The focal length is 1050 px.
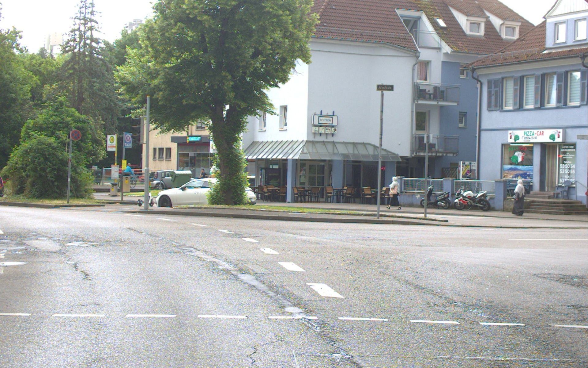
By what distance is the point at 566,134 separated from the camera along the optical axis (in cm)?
4911

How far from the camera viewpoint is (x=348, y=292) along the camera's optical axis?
509 inches

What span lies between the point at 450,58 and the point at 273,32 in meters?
27.6

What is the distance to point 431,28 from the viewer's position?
62.3 m

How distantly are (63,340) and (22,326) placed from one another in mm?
796

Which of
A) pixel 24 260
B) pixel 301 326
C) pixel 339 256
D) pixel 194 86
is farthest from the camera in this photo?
pixel 194 86

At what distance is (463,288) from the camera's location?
1411 cm

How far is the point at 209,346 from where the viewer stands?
8.80 m

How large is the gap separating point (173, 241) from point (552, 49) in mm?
34608

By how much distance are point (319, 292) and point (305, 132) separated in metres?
44.9

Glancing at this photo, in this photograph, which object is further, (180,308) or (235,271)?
(235,271)

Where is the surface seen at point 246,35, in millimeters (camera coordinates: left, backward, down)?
(1613, -37578, -5148)

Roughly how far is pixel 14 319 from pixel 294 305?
10.1 ft

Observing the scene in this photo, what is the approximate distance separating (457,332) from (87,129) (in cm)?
3217

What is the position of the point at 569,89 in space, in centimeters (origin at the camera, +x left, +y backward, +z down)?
(-1299, -4920, -422)

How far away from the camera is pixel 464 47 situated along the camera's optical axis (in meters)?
59.6

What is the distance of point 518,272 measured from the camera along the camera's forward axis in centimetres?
1684

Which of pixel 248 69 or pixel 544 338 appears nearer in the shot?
pixel 544 338

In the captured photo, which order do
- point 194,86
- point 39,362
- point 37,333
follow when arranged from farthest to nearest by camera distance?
point 194,86 → point 37,333 → point 39,362

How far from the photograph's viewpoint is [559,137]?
4953 cm

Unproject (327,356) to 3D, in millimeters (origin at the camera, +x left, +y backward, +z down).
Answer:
(-287, -8484, 1410)

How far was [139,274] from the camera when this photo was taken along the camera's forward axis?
14563 millimetres

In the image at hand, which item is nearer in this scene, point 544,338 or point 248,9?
point 544,338
